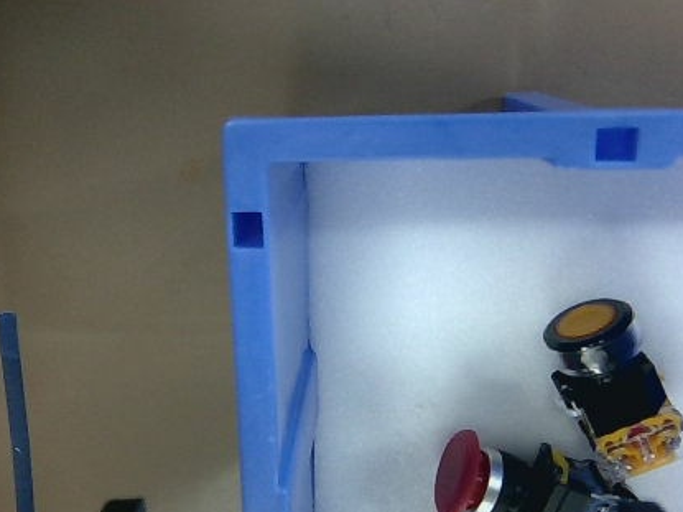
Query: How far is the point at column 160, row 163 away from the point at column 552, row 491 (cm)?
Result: Around 22 centimeters, point to point.
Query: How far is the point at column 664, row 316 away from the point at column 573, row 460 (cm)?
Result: Around 7 centimeters, point to point.
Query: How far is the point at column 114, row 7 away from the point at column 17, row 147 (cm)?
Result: Around 8 centimeters, point to point.
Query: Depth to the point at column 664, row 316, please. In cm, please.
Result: The camera is 32 centimeters from the point at column 664, row 316.
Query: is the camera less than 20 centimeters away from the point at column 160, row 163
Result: no
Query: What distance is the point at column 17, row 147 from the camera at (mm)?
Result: I'd estimate 344 millimeters.
